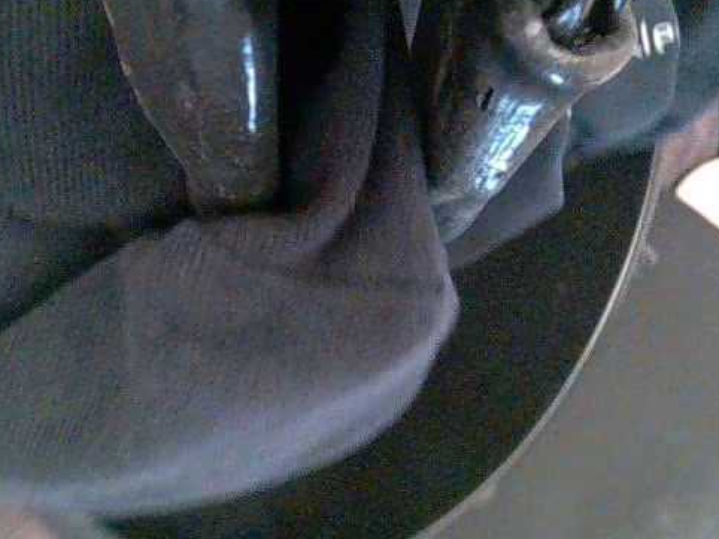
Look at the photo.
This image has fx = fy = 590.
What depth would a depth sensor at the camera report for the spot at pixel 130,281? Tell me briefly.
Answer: About 2.8 inches.
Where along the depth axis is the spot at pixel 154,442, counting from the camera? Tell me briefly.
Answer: Maybe 2.7 inches.
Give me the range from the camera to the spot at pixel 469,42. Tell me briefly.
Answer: 2.5 inches from the camera.
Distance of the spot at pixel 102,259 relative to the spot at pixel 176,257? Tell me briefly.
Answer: About 0.6 inches apart.
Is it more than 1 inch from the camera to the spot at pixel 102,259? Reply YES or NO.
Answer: YES
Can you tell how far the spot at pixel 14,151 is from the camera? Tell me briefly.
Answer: Close to 2.9 inches.
